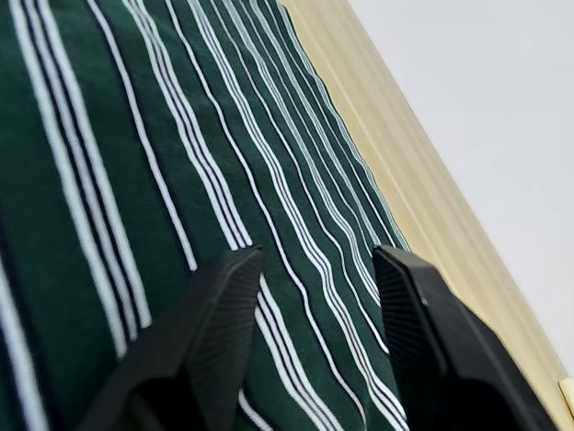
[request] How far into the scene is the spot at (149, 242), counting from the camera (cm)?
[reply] It's roughly 9.5 cm from the lens.
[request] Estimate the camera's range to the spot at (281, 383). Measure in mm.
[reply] It's 104 mm away.
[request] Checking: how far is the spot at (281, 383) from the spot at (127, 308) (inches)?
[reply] Approximately 2.5 in.
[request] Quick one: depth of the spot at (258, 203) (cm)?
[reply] Estimated at 14.6 cm.
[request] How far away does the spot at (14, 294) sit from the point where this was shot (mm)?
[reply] Estimated at 65 mm.
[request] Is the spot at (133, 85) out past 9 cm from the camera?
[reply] Yes.
